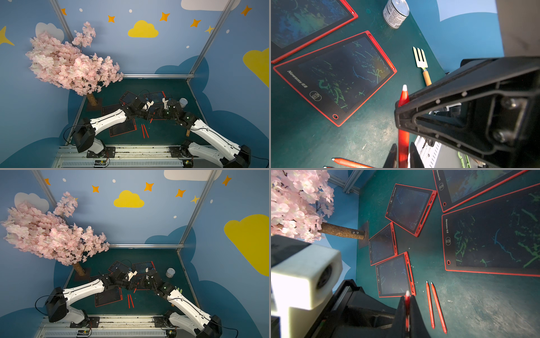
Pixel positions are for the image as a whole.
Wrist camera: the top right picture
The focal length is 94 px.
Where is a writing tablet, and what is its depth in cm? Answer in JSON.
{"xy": [336, 78], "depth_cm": 21.0}
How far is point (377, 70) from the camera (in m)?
0.275
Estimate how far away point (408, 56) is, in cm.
36.8
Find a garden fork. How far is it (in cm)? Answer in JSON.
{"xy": [421, 58], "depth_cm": 40.8}
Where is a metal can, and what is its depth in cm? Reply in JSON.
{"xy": [396, 13], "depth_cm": 29.4}
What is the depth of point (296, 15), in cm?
18.8
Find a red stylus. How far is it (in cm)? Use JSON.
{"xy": [404, 99], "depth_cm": 7.9}
